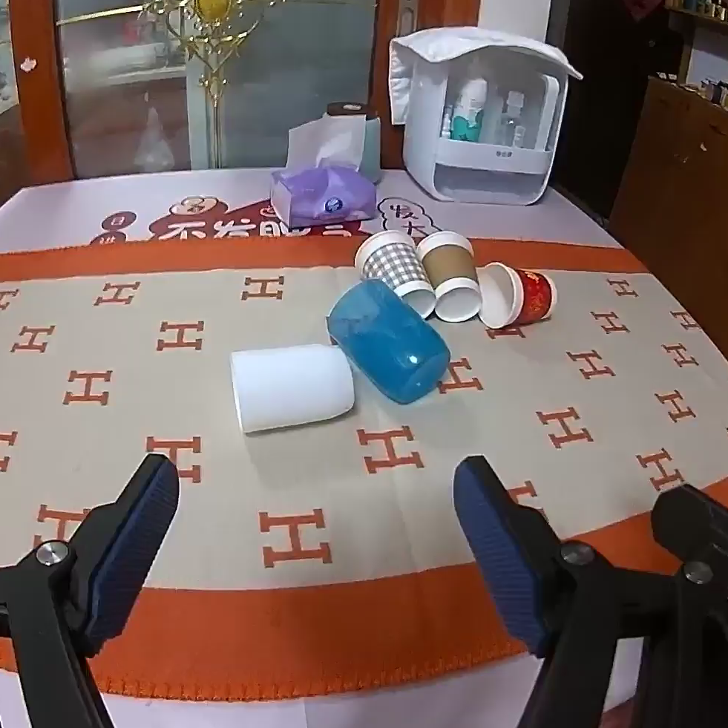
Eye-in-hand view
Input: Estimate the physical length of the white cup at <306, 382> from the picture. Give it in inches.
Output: around 3.7 in
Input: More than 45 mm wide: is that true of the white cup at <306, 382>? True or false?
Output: True
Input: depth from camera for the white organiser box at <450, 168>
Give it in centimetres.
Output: Around 72.1 cm.
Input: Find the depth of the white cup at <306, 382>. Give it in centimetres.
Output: Its depth is about 35.0 cm.
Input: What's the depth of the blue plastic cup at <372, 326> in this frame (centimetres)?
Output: Depth: 39.9 cm.
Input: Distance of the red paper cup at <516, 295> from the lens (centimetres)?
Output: Estimated at 44.8 cm.
